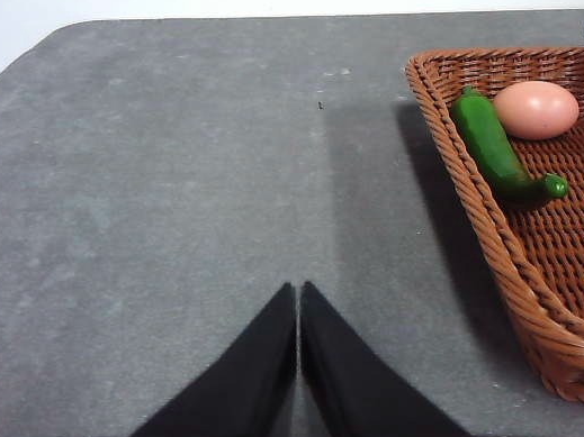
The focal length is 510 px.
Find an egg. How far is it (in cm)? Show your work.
Location: (536, 110)
Endpoints: (532, 81), (540, 139)
Size in pixels = √((540 - 532)² + (139 - 81)²) = 59 px
Real size ≈ 4.3 cm
Distance from the camera = focal length · real size / size in pixels = 510 · 4.3 / 59 = 37.2 cm
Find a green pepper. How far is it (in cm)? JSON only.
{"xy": [499, 148], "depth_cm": 32.6}
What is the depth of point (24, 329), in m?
0.262
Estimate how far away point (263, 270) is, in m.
0.293
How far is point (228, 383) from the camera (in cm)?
7.9
